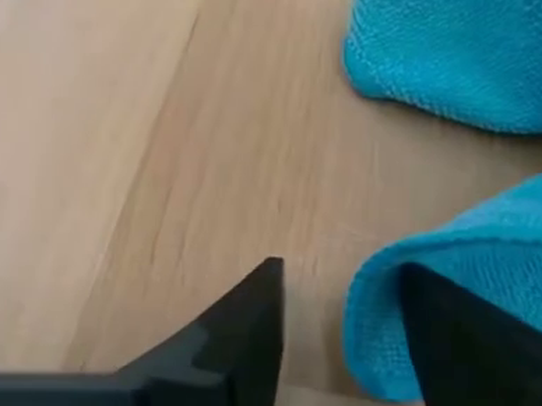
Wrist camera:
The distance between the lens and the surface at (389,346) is 0.098 m.
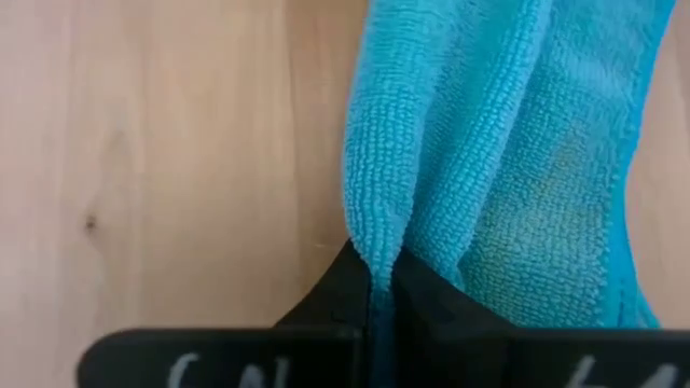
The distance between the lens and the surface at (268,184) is 0.110 m.
